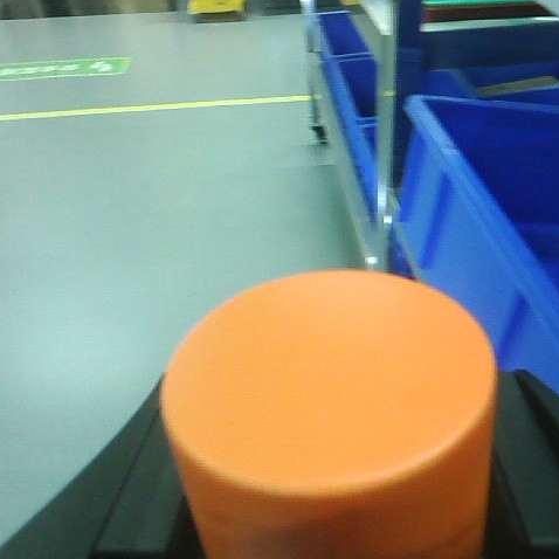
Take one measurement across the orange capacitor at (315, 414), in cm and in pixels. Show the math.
Real size ≈ 4.3 cm
Edges: (163, 414), (495, 414)
Size in the image = 495 - 163 = 332 px
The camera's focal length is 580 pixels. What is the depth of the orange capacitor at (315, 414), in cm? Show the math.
Depth = focal length * real size / size in the image = 580 * 4.3 / 332 = 7.5 cm
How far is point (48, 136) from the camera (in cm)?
256.4
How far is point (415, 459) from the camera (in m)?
0.068
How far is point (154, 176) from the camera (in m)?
2.279
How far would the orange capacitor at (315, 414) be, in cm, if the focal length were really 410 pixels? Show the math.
Depth = focal length * real size / size in the image = 410 * 4.3 / 332 = 5.3 cm
